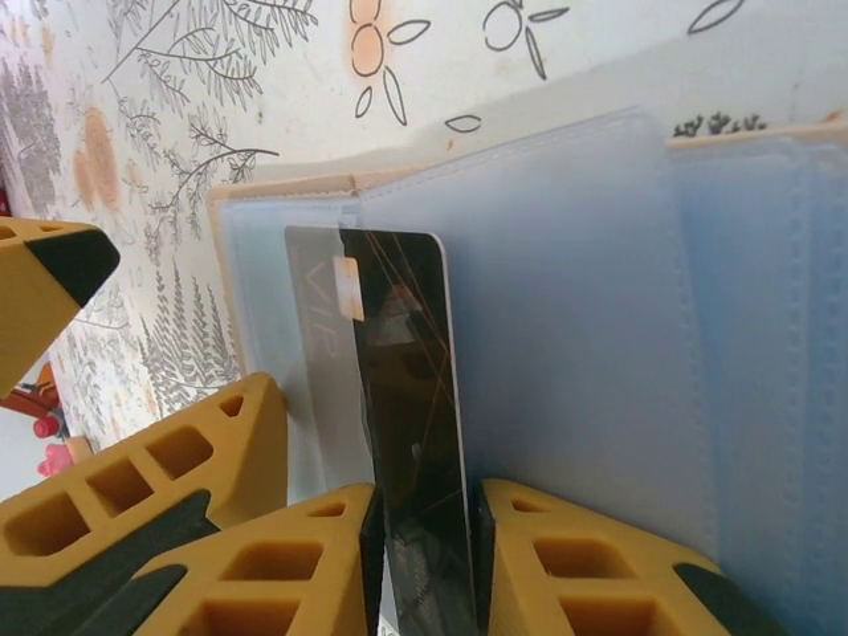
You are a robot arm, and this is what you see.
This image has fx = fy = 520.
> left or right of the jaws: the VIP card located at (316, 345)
For the VIP card located at (316, 345), it's left.
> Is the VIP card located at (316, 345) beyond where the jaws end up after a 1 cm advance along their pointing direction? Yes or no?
yes
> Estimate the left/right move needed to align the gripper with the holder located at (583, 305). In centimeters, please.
About 2.2 cm right.
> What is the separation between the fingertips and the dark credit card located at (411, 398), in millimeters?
approx 22 mm
